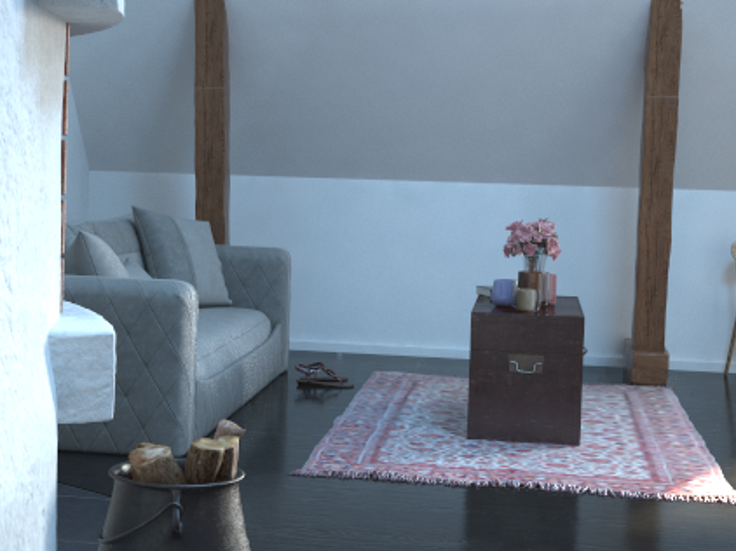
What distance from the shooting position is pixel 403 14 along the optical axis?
25.1 feet

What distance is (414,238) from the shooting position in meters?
8.42

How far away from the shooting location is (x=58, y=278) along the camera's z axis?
144 inches

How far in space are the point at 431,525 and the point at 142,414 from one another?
1.26 metres

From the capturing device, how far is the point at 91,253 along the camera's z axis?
5585 mm

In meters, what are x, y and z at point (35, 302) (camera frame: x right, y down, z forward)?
(-0.71, 0.06, 3.27)

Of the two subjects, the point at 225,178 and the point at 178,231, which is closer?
the point at 178,231

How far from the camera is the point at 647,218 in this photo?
768 cm

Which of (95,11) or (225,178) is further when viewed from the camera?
(225,178)

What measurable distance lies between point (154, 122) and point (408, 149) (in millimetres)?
1381

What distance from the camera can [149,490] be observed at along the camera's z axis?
11.7ft

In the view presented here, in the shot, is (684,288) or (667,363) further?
(684,288)

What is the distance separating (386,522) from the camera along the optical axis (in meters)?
4.59

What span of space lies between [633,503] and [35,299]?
242 cm

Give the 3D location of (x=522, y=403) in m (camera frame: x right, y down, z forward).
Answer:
(0.58, 0.48, 5.98)

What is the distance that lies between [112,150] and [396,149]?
1579mm

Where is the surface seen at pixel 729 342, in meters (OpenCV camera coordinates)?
(1.88, 0.35, 8.29)

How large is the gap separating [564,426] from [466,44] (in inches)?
97.4

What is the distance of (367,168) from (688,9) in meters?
1.90

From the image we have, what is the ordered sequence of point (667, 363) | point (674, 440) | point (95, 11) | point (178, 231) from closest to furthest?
1. point (95, 11)
2. point (674, 440)
3. point (178, 231)
4. point (667, 363)

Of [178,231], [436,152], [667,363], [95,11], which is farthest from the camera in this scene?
[436,152]

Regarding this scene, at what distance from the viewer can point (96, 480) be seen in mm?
4970

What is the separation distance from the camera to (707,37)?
24.8ft
